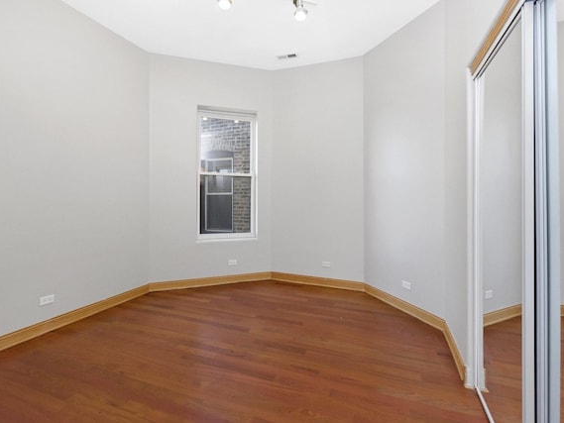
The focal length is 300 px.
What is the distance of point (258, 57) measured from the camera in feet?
12.5

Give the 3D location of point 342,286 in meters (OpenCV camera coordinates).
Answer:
(0.79, 0.98, 3.87)

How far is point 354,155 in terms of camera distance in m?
3.77

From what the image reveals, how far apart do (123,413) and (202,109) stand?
3484 mm

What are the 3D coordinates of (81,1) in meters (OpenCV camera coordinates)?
(-1.82, -1.91, 2.70)

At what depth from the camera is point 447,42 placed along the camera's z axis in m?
2.46

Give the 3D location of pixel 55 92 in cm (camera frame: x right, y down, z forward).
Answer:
(-203, -106, 266)

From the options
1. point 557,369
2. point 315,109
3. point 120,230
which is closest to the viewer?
point 557,369

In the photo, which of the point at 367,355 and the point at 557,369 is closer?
the point at 557,369

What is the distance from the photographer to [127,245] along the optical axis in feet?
11.3

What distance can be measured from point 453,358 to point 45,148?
12.2 feet

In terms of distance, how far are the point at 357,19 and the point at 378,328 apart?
3007 mm

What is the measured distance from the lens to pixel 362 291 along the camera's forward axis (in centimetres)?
376

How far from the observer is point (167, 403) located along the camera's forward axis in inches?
65.9

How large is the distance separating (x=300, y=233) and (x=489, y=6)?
3.02 metres

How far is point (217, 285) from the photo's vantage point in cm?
400

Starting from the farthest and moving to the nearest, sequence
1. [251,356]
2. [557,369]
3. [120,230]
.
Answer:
[120,230] → [251,356] → [557,369]

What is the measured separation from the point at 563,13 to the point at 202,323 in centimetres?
299

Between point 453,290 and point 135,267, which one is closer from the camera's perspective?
point 453,290

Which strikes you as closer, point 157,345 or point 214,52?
point 157,345

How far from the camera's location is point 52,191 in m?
2.65

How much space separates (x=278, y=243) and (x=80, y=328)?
242 cm

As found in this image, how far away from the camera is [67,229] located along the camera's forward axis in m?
2.80
